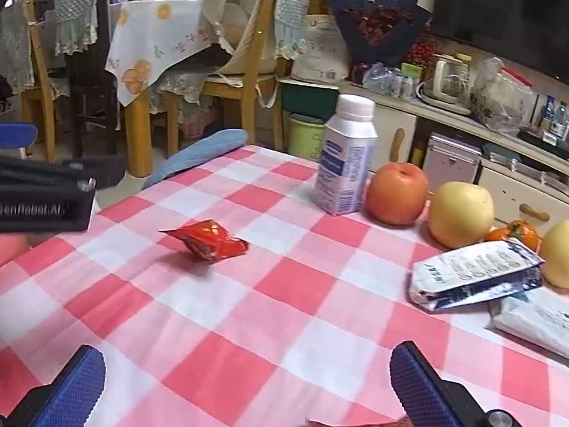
<question>I'd like to know the width of the bottle near (348, 143). Answer in centimeters.</question>
<answer>~5.7 cm</answer>
<question>how far away is the fruit near (460, 214) from the camera in this shot
Answer in centimeters.</question>
<answer>~33.5 cm</answer>
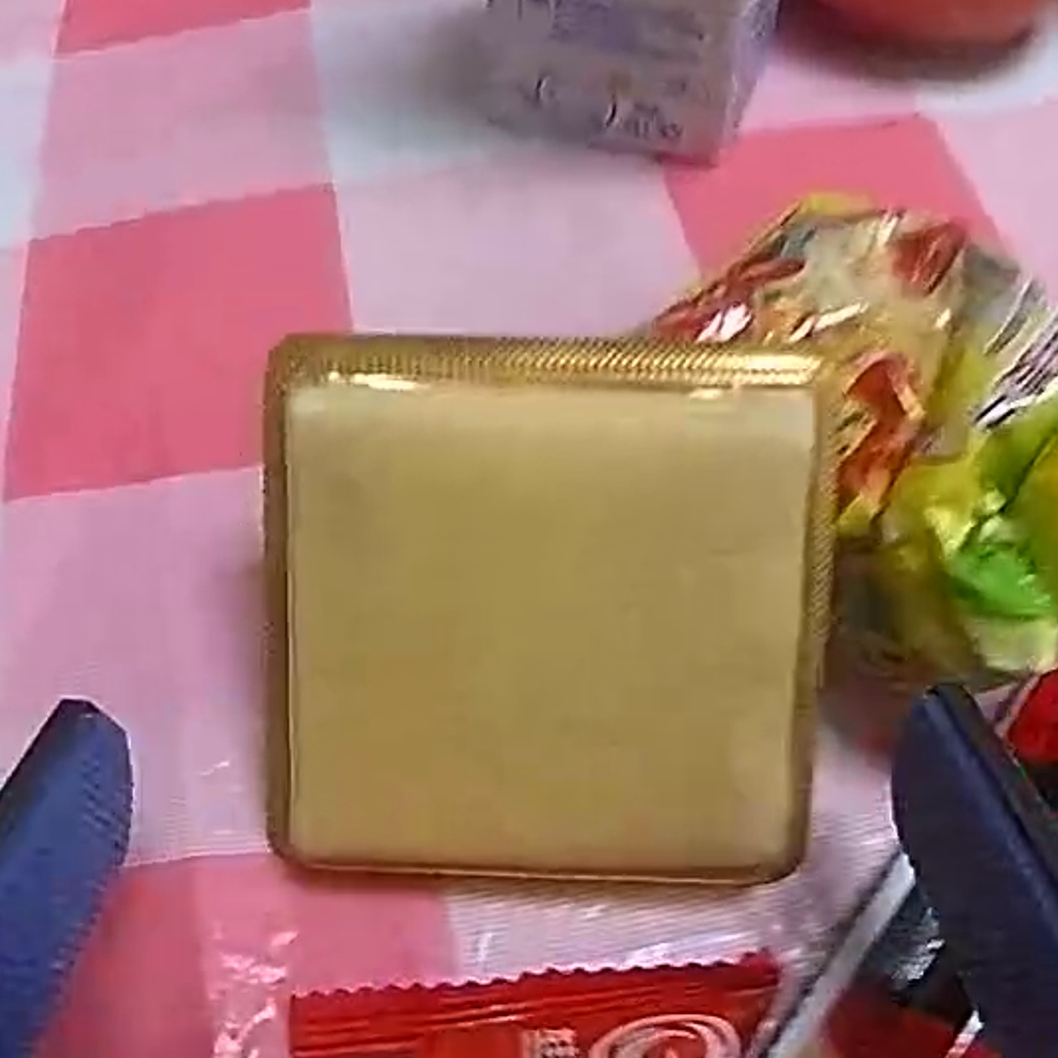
<question>I'd like to know the width of the gold packet near (543, 571). Answer in centimeters.</question>
<answer>~5.9 cm</answer>
<question>how far away is the gold packet near (543, 571) from the camera in this shot
Answer in centimeters.</question>
<answer>~12.4 cm</answer>
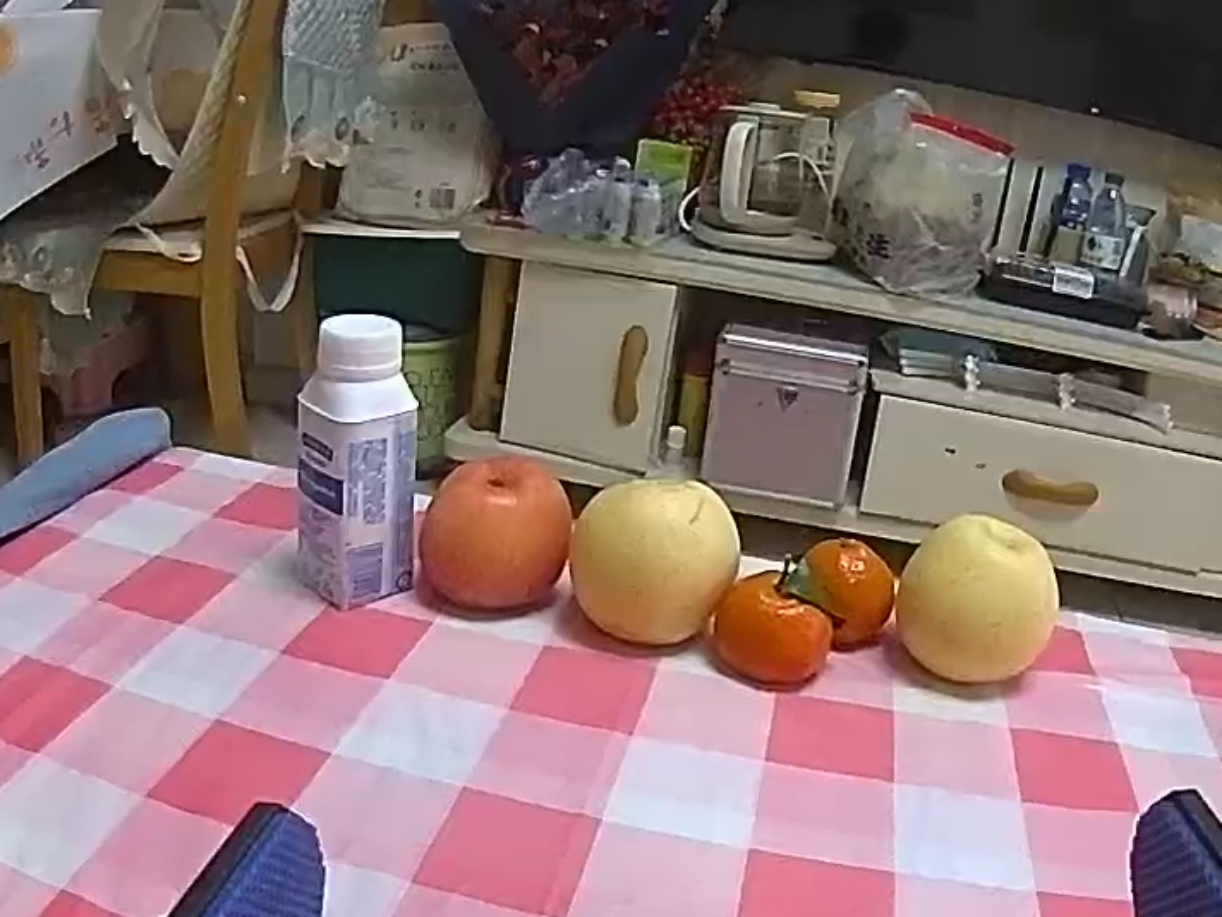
<question>I'd like to know the width of the fruit near (980, 598). Answer in centimeters.</question>
<answer>~7.7 cm</answer>
<question>how far away is the bottle near (361, 404) from the camera in this shot
Answer in centimeters.</question>
<answer>~45.6 cm</answer>
